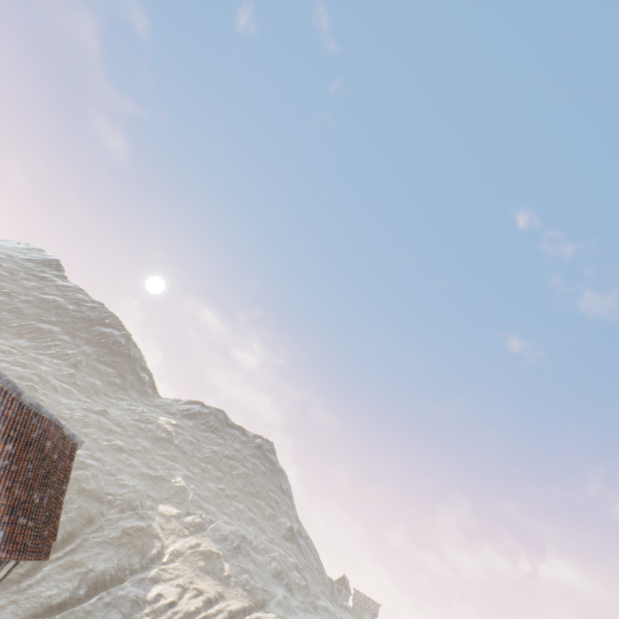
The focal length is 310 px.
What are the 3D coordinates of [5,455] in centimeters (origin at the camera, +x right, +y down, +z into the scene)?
(-838, 401, 852)

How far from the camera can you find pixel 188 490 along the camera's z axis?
59.1 m

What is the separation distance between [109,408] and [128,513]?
39.7 m

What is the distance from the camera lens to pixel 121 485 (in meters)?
46.2

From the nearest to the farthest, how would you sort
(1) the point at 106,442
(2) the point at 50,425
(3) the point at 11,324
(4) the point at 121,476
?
(2) the point at 50,425 → (4) the point at 121,476 → (1) the point at 106,442 → (3) the point at 11,324

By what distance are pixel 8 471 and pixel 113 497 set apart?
43874 mm

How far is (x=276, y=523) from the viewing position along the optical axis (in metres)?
79.9

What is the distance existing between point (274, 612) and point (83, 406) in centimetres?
5170

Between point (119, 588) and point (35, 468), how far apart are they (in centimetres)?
3048

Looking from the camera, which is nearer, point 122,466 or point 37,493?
point 37,493

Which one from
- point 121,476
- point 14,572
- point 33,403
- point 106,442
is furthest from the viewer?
point 106,442

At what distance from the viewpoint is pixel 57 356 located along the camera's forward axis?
79.1 metres

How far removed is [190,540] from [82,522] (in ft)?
55.1

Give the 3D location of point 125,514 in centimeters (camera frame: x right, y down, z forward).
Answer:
(-2439, 2708, 4097)

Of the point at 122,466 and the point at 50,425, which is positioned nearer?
the point at 50,425

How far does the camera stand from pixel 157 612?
2959 centimetres

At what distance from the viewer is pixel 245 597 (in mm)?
40438

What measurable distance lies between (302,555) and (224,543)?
37.9 m

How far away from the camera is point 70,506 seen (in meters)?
35.1

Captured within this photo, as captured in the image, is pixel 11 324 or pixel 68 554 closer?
pixel 68 554

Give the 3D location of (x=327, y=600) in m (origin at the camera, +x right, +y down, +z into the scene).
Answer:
(3.97, 64.44, 68.62)

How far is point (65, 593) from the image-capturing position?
26.0 metres

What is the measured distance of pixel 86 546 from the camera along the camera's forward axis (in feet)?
104
